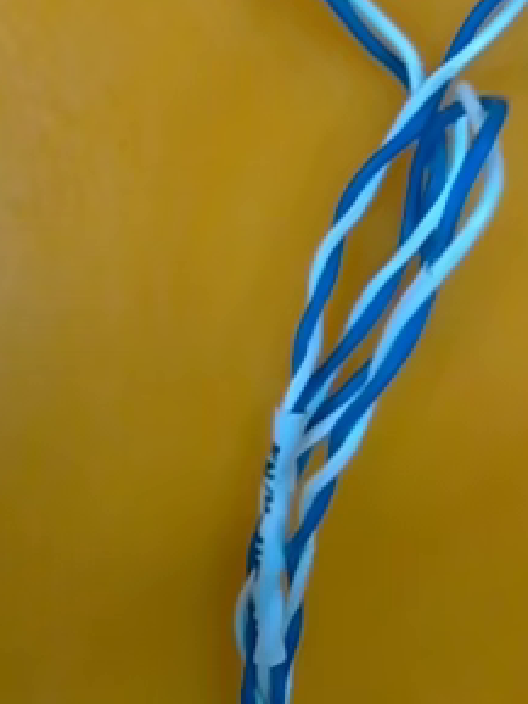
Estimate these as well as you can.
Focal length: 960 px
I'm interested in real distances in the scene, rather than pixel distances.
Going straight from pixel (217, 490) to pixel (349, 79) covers 3.8 cm.
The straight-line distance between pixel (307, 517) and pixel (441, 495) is 1.4 cm.
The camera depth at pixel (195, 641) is 9.4 cm.
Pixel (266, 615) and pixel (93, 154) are 4.2 cm apart.
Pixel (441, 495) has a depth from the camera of 8.8 cm.
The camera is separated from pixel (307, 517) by 8.2 cm.
